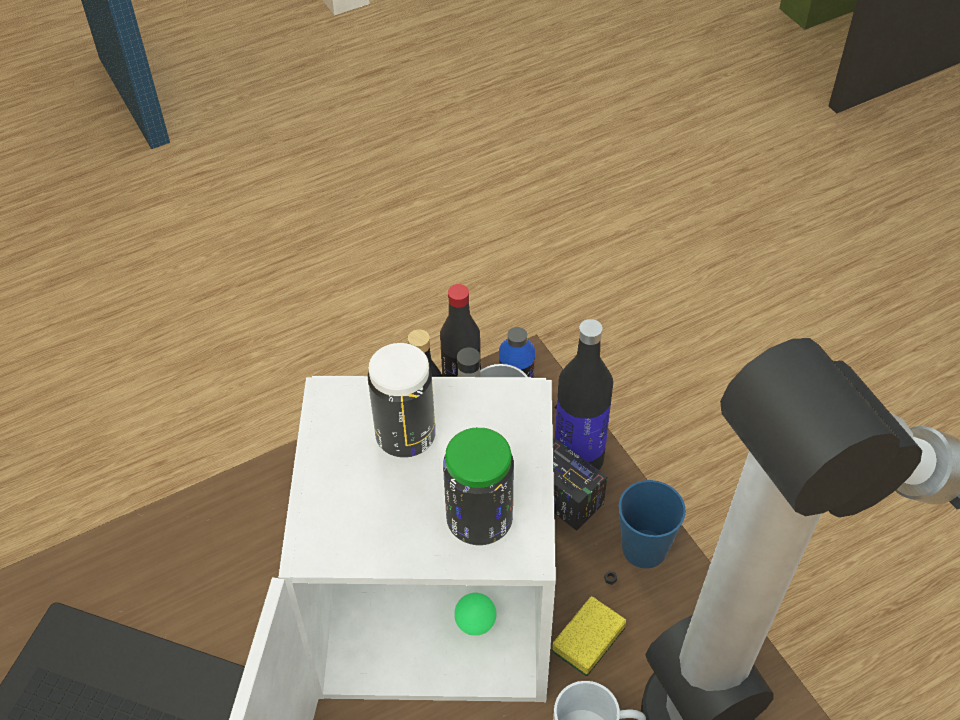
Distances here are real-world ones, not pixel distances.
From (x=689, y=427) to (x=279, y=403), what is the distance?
3.062 ft

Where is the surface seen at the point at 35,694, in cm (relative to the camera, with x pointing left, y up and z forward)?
(58.3, -43.9, 159.0)

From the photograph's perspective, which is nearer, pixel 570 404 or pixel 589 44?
pixel 570 404

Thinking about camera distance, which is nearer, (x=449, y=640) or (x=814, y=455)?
(x=814, y=455)

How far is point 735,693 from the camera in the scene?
1407 mm

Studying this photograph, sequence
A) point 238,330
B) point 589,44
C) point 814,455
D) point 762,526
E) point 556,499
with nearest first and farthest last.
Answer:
1. point 814,455
2. point 762,526
3. point 556,499
4. point 238,330
5. point 589,44

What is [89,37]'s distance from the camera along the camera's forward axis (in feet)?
11.963

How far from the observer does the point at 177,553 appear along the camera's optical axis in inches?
68.24

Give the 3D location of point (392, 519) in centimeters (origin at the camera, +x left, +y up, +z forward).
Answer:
(10.0, -18.2, 138.3)

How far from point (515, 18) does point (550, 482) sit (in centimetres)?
255.9

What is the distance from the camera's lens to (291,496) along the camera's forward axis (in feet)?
4.603

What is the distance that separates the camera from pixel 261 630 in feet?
4.260

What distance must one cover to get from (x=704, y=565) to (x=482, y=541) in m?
0.489

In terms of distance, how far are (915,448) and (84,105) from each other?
9.388 ft

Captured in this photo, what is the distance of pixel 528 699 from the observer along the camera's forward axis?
158.4 cm

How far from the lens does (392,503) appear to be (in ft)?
4.580

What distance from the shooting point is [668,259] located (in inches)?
120.02
